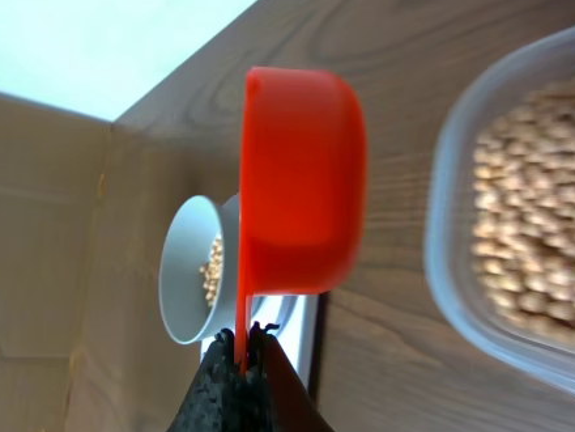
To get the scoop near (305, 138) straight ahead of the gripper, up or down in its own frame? up
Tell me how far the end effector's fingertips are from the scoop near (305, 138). 5.6 centimeters
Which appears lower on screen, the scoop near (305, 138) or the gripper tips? the gripper tips
